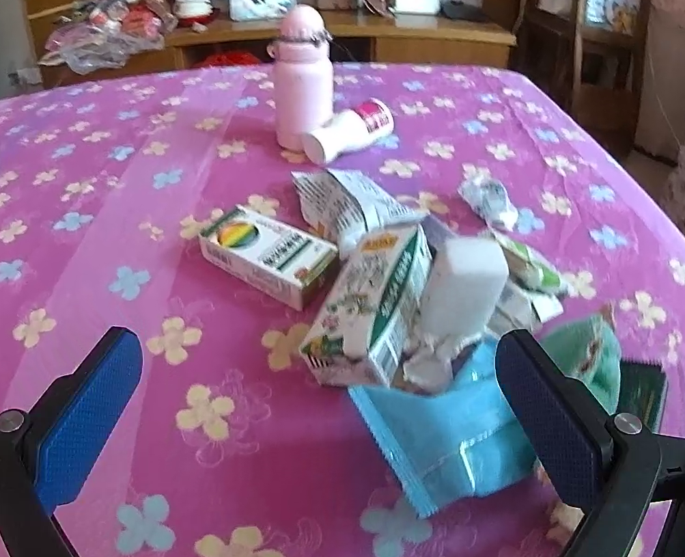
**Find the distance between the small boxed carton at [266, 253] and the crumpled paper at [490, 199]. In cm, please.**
21.0 centimetres

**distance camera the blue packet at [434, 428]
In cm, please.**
18.3 centimetres

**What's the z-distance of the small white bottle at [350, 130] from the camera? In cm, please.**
45.0 centimetres

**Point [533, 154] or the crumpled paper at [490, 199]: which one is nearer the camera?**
The crumpled paper at [490, 199]

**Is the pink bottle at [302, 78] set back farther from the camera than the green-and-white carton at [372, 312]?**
Yes

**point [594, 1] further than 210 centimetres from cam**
No

